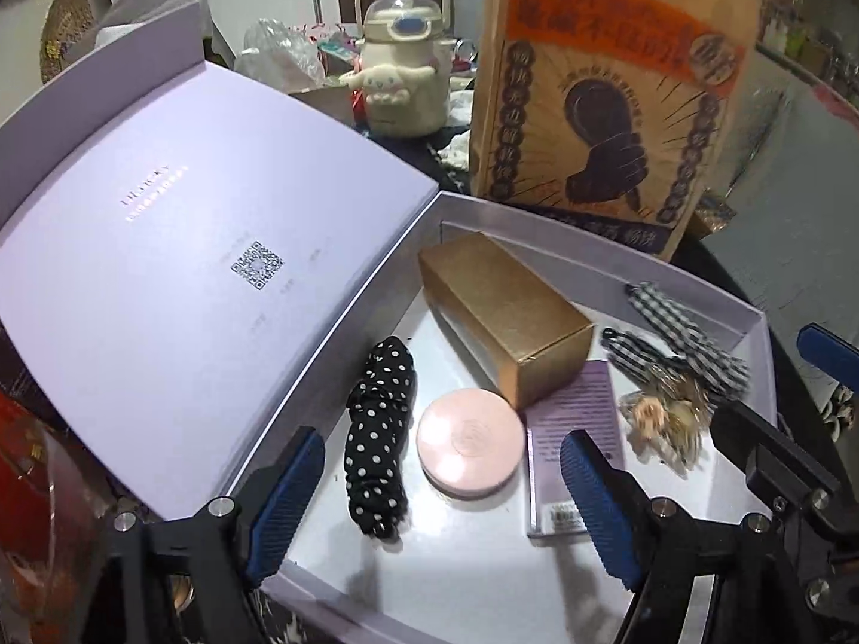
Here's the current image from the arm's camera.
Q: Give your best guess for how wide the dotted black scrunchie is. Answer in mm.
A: 25mm.
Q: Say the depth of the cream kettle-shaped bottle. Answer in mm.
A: 280mm.
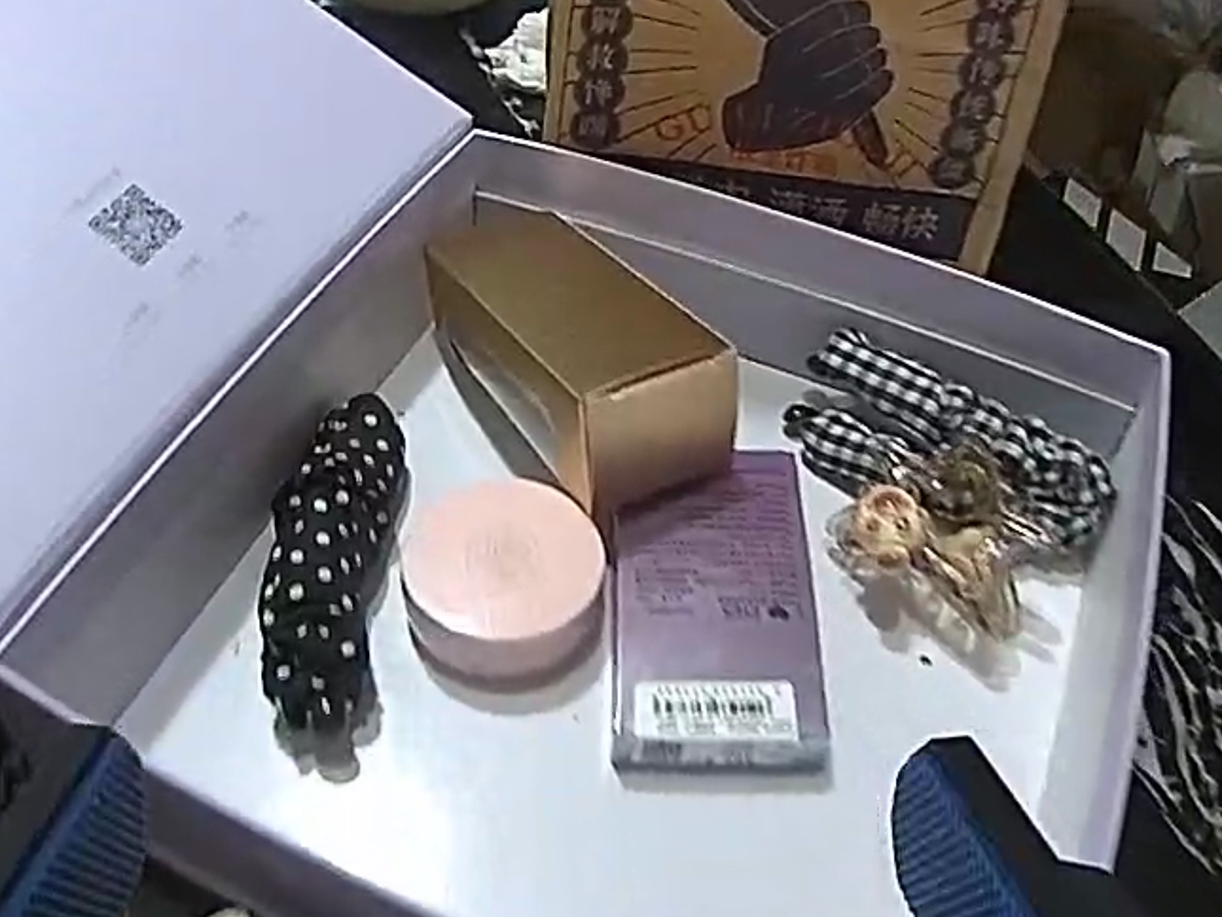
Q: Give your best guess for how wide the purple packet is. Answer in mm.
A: 49mm.
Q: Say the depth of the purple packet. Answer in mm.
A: 281mm.
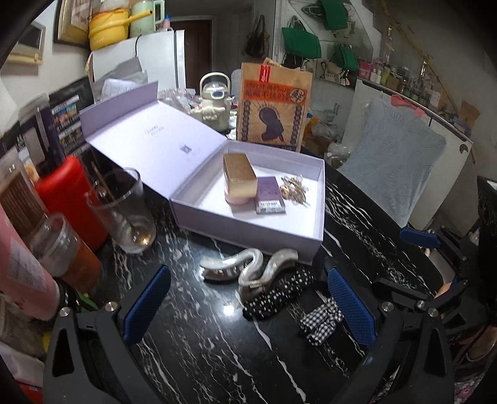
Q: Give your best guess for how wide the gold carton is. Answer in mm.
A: 48mm.
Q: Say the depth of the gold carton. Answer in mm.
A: 293mm.
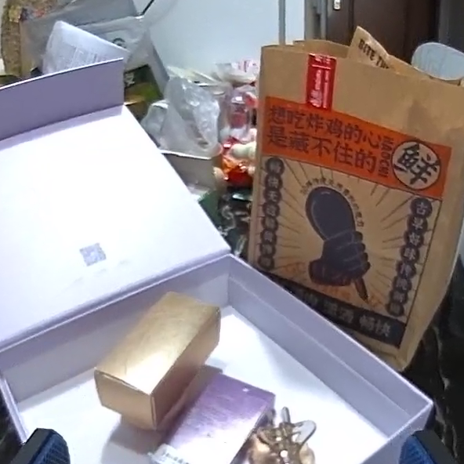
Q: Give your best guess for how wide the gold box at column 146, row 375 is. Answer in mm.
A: 56mm.
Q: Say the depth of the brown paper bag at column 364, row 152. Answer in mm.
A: 303mm.
